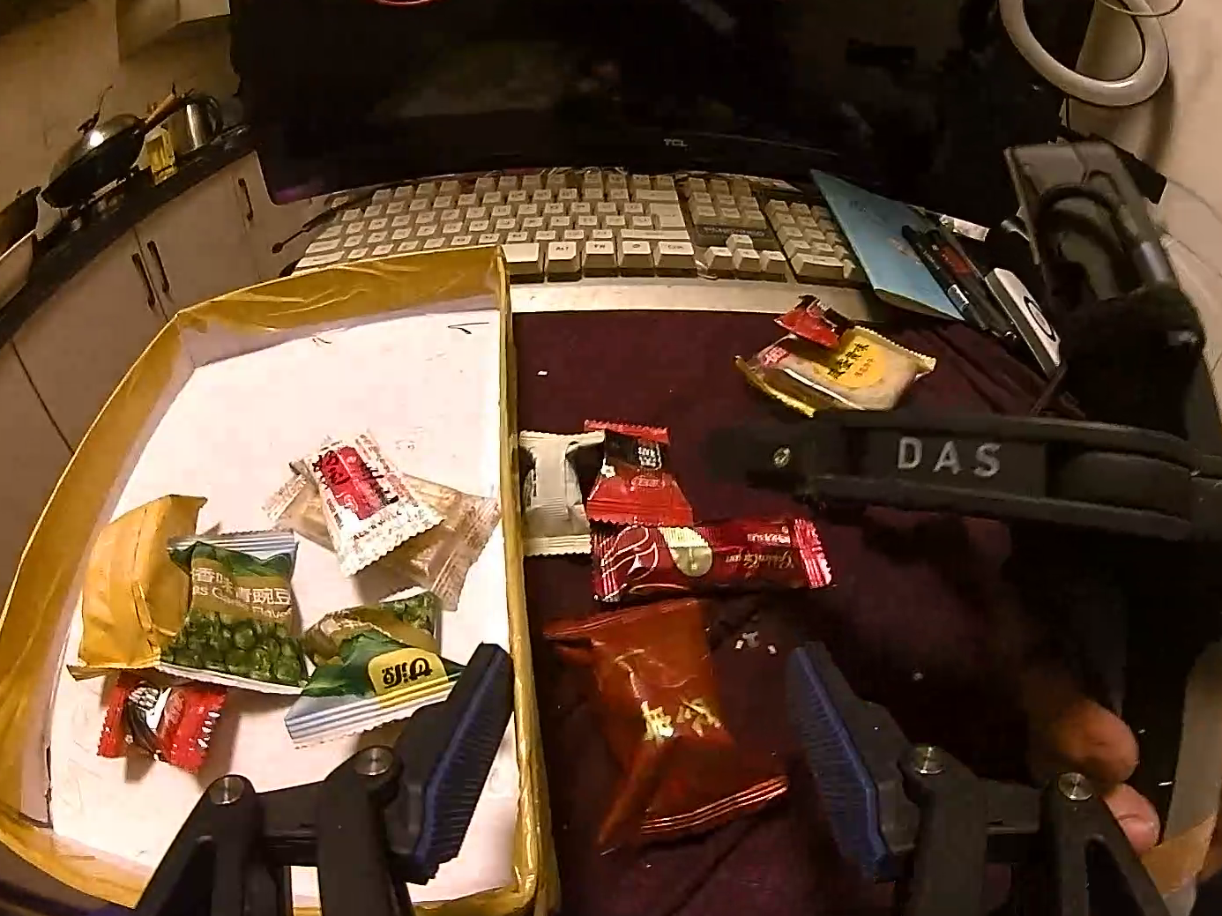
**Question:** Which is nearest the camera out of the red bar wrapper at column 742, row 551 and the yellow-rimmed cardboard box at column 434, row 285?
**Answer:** red bar wrapper

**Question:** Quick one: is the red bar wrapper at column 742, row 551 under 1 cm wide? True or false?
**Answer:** false

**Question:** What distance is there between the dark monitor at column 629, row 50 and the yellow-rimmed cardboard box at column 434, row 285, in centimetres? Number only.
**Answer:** 24.0

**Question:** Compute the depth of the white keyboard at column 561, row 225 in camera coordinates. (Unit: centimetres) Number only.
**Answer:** 32.8

